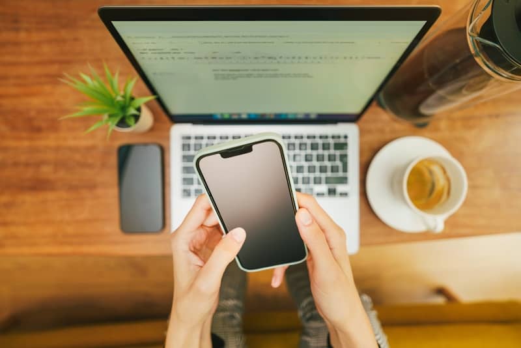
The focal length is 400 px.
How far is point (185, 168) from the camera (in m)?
0.611
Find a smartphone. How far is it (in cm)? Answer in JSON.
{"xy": [254, 198], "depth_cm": 52.0}
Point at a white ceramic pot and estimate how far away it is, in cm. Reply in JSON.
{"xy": [140, 122], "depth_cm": 58.4}
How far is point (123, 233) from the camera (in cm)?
63.1
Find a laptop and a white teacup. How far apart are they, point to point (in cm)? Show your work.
Laptop: at (270, 84), depth ≈ 52.6 cm
White teacup: at (452, 199), depth ≈ 55.6 cm
Gap across the image ≈ 29.6 cm
Depth gap = 55.6 - 52.6 = 3.0 cm
Straight-line distance = √(gap across the image² + depth gap²) = √(29.6² + 3.0²) = 29.8 cm
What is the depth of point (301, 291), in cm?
74.1
